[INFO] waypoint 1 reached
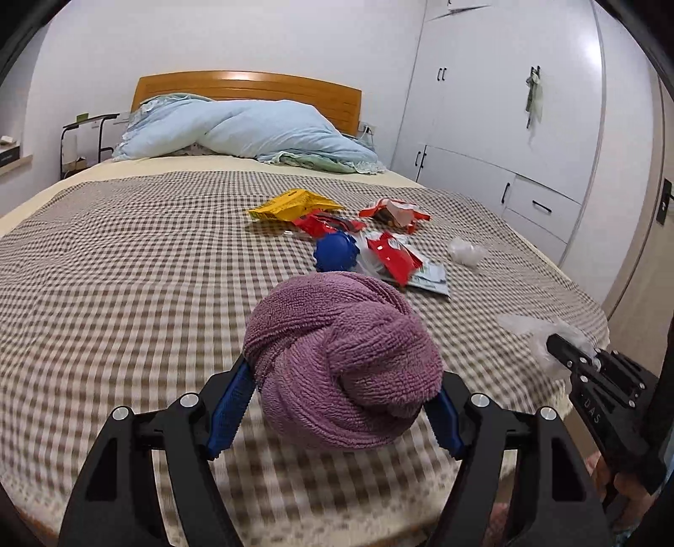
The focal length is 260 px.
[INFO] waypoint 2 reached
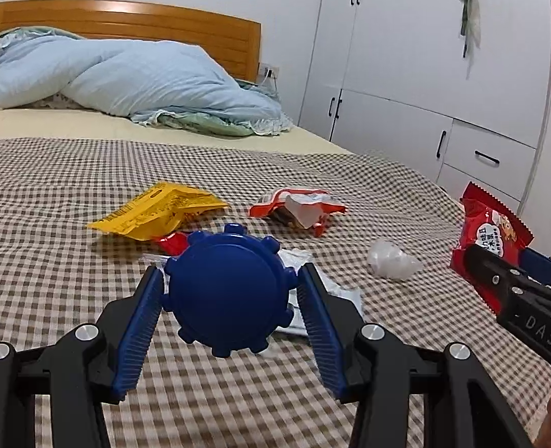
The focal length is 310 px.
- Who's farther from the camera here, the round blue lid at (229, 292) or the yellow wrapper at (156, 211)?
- The yellow wrapper.
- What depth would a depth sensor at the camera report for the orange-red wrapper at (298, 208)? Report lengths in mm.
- 435 millimetres.
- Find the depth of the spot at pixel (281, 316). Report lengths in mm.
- 115 millimetres.
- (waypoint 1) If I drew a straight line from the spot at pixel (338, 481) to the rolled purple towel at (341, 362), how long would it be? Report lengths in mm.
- 87 millimetres.
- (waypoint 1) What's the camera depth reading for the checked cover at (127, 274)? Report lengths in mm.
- 207 millimetres.
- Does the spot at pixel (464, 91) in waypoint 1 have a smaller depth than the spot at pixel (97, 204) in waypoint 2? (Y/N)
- N.
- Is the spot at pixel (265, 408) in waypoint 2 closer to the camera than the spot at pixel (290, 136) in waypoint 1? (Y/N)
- Y.
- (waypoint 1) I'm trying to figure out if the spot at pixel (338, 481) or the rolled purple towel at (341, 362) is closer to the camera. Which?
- The rolled purple towel at (341, 362).
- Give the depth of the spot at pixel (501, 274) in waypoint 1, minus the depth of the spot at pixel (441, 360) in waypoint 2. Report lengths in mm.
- 354 millimetres.
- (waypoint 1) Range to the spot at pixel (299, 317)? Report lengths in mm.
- 89 millimetres.
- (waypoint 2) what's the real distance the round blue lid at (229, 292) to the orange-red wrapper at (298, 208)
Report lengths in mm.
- 331 millimetres.
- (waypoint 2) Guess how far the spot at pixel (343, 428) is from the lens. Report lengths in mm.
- 185 millimetres.
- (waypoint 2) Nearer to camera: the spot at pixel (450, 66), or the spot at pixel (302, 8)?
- The spot at pixel (450, 66).
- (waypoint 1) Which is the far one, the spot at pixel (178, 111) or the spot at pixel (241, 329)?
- The spot at pixel (178, 111).
